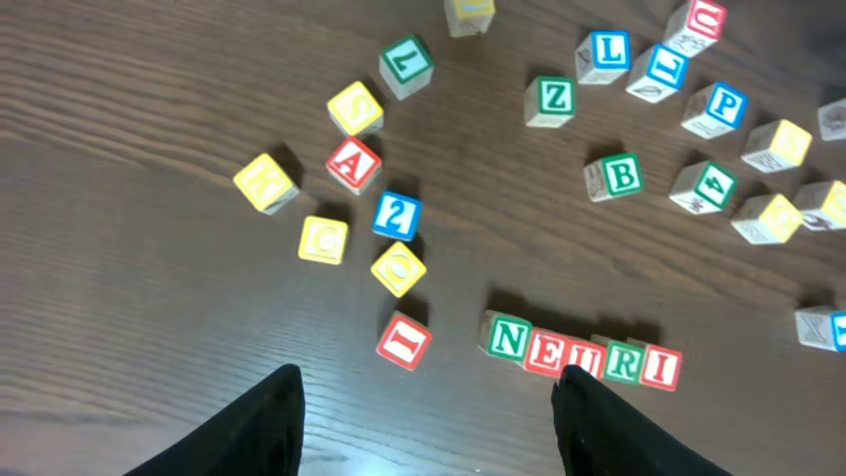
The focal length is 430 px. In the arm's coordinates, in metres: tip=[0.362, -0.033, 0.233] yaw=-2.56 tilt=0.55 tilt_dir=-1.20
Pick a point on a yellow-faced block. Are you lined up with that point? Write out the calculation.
Yellow-faced block: pixel (398, 269)
Spot straight below the gripper: (383, 306)
Offset right in the picture ≈ 0.008 m
Offset up in the picture ≈ 0.029 m
Picture right, in the arm's axes = (cos(yaw), sin(yaw)) = (cos(-2.56), sin(-2.56)) = (-0.836, -0.549)
Picture up, in the arm's axes = (-sin(yaw), cos(yaw)) = (0.549, -0.836)
Move = offset right · picture right + offset up · picture up = 0.008 · (-0.836, -0.549) + 0.029 · (0.549, -0.836) = (0.009, -0.029) m
Target = tip + move = (0.362, -0.033) + (0.009, -0.029) = (0.371, -0.062) m
Length of the move = √(0.009² + (-0.029)²) = 0.030 m
Lined up (within 0.02 m)? 0.030 ≥ 0.02, so no
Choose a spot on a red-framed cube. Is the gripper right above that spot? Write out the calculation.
Red-framed cube: pixel (406, 336)
Spot straight below the gripper: (383, 306)
Offset right in the picture ≈ 0.015 m
Offset up in the picture ≈ -0.018 m
Picture right, in the arm's axes = (cos(yaw), sin(yaw)) = (cos(-2.56), sin(-2.56)) = (-0.836, -0.549)
Picture up, in the arm's axes = (-sin(yaw), cos(yaw)) = (0.549, -0.836)
Move = offset right · picture right + offset up · picture up = 0.015 · (-0.836, -0.549) + (-0.018) · (0.549, -0.836) = (-0.022, 0.007) m
Target = tip + move = (0.362, -0.033) + (-0.022, 0.007) = (0.340, -0.026) m
Length of the move = √((-0.022)² + 0.007²) = 0.023 m
Lined up (within 0.02 m)? 0.023 ≥ 0.02, so no
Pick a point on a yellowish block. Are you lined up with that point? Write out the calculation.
Yellowish block: pixel (357, 113)
Spot straight below the gripper: (383, 306)
Offset right in the picture ≈ -0.023 m
Offset up in the picture ≈ 0.140 m
Picture right, in the arm's axes = (cos(yaw), sin(yaw)) = (cos(-2.56), sin(-2.56)) = (-0.836, -0.549)
Picture up, in the arm's axes = (-sin(yaw), cos(yaw)) = (0.549, -0.836)
Move = offset right · picture right + offset up · picture up = -0.023 · (-0.836, -0.549) + 0.140 · (0.549, -0.836) = (0.096, -0.104) m
Target = tip + move = (0.362, -0.033) + (0.096, -0.104) = (0.458, -0.137) m
Length of the move = √(0.096² + (-0.104)²) = 0.142 m
Lined up (within 0.02 m)? 0.142 ≥ 0.02, so no
